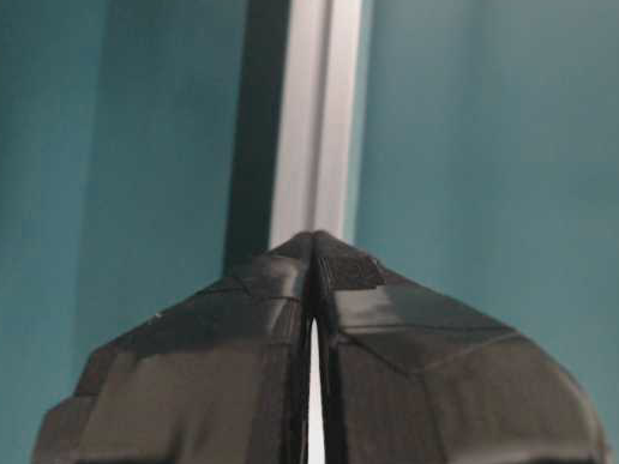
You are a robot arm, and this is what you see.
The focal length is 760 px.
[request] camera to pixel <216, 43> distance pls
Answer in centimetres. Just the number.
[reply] 39.4
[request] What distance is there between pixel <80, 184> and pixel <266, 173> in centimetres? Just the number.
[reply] 9.4
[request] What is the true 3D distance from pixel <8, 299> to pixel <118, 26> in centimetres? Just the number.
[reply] 14.8
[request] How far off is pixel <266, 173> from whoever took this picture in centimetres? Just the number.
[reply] 39.1
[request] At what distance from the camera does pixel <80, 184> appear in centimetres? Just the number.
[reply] 38.5
